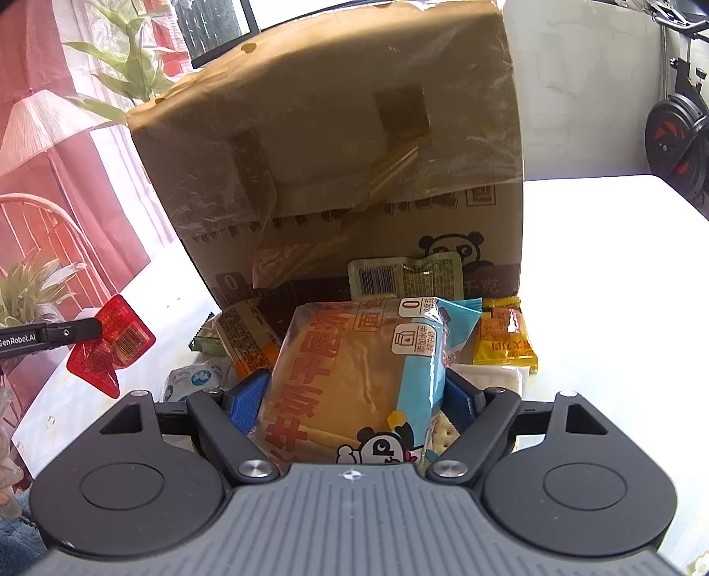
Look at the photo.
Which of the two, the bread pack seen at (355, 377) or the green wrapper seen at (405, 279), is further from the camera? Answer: green wrapper
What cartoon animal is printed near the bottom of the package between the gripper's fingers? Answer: A black-and-white panda is printed there.
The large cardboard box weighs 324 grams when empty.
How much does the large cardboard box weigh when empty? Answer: 324 grams
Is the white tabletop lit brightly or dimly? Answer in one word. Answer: Brightly
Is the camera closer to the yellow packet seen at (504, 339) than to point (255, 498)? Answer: nope
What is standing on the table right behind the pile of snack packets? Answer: A large cardboard box
